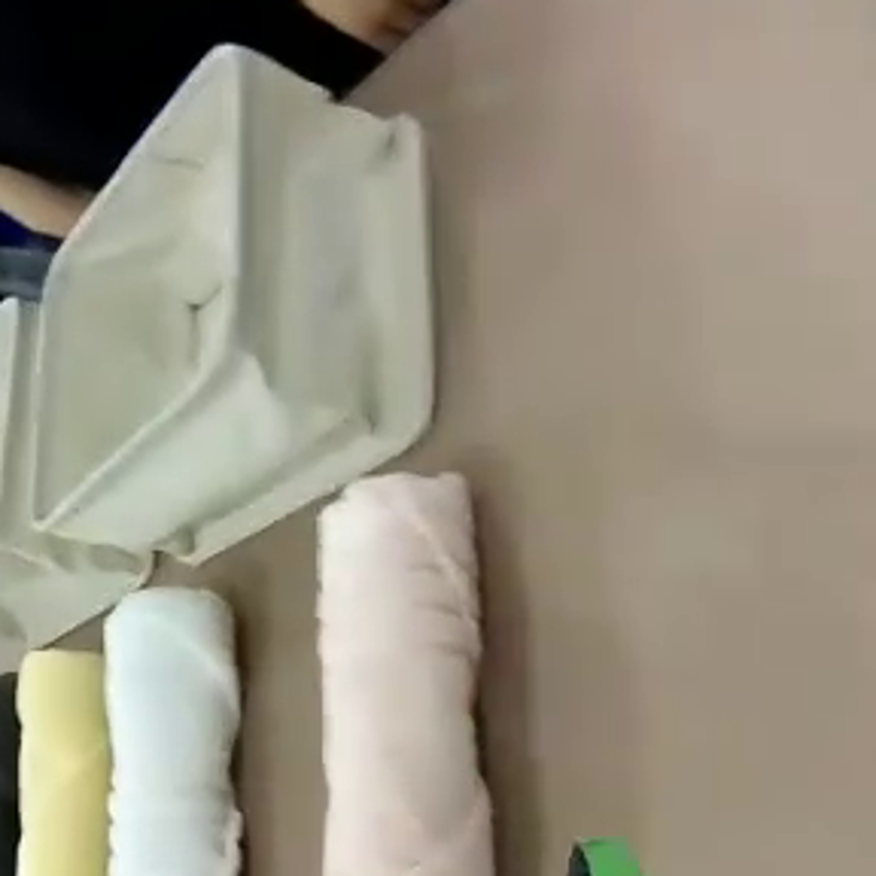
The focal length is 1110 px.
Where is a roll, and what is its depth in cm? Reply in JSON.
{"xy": [168, 637], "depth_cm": 67.6}
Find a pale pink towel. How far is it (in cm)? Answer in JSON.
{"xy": [406, 865], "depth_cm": 45.8}
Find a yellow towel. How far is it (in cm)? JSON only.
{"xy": [62, 682], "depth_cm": 82.4}
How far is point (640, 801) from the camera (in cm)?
42.6
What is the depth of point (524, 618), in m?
0.50
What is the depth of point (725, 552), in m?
0.41
